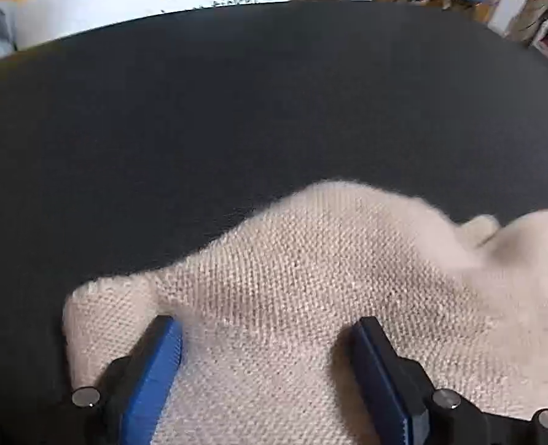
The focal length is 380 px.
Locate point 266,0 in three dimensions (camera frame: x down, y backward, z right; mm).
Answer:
(-381, -571, -10)

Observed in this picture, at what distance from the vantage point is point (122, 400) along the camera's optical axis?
0.072 m

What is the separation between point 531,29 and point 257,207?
8.951 ft

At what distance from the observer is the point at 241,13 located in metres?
0.327

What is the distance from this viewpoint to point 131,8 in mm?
462

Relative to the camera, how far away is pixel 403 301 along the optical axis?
0.127m

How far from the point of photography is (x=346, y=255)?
0.455 feet

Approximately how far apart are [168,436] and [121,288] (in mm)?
59

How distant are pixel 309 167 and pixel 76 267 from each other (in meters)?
0.133

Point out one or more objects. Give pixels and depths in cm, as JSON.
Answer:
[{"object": "cream waffle-knit sweater", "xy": [335, 287], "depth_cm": 12.9}, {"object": "dark grey table", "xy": [212, 115], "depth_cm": 22.2}]

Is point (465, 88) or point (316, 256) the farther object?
point (465, 88)

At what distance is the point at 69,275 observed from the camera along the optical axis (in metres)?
0.144

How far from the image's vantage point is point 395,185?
21.7 centimetres

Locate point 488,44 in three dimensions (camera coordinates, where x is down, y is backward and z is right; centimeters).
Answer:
(-27.3, -46.6, 33.2)

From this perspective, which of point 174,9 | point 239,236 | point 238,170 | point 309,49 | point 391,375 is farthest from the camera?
point 174,9

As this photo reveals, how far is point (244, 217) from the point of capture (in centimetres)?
18.1

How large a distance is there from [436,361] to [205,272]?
84mm

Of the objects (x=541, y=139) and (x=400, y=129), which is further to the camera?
(x=541, y=139)
